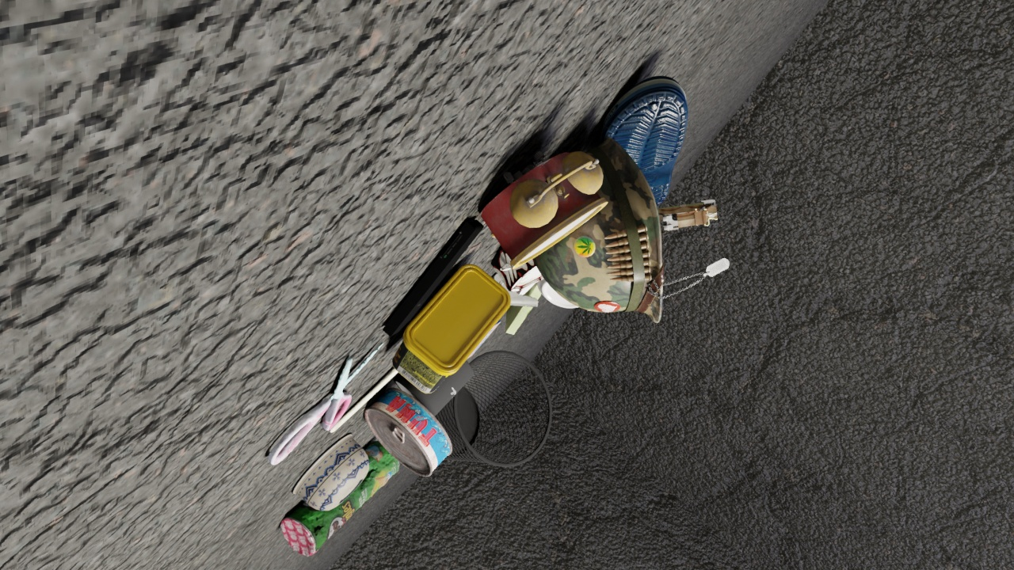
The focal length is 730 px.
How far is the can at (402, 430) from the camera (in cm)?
103.0
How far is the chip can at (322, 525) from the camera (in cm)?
121.5
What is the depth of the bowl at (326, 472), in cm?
105.2
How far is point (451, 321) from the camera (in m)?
0.816
